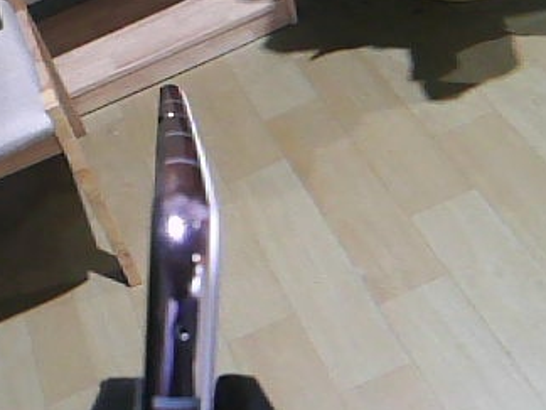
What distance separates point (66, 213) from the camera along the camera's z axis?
1.59m

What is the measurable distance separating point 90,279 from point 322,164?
47.7 cm

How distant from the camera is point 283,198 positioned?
5.029ft

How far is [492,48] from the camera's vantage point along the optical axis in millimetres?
1680

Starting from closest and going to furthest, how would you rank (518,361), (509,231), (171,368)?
(171,368)
(518,361)
(509,231)

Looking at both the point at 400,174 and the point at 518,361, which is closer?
the point at 518,361

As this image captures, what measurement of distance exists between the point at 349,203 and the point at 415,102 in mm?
265

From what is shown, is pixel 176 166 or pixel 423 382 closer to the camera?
pixel 176 166

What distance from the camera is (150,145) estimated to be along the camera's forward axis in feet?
5.49

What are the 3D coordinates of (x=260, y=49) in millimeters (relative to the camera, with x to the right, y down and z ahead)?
(-28, -330, 1806)

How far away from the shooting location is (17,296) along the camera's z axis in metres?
1.48

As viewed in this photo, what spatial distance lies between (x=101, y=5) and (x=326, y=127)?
643 mm

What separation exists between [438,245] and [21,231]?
77.5cm

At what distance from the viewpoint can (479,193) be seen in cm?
146.8

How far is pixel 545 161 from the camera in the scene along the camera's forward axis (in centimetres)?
148.6

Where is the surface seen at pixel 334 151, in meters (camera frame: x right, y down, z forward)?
(0.114, -0.099, 1.586)

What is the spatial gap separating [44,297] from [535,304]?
81.5cm

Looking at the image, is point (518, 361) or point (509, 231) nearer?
point (518, 361)

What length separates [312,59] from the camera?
1.75 metres

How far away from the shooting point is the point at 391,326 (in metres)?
1.33

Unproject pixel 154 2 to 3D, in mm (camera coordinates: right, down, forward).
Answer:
(-265, -452, 1868)

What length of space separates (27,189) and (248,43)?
0.57 metres

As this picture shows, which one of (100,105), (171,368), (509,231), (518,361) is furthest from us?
(100,105)
